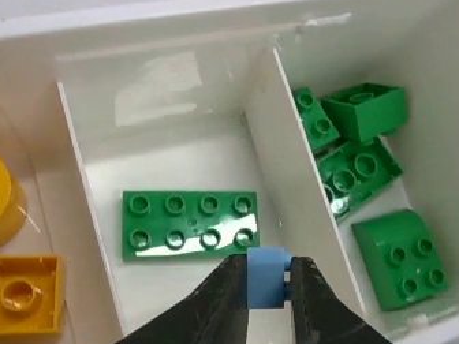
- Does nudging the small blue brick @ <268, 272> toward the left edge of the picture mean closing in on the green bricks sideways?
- no
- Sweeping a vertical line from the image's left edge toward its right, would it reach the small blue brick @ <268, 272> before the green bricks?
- yes
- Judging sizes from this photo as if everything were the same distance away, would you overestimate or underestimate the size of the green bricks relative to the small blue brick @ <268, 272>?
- underestimate
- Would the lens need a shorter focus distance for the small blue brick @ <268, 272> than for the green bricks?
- yes
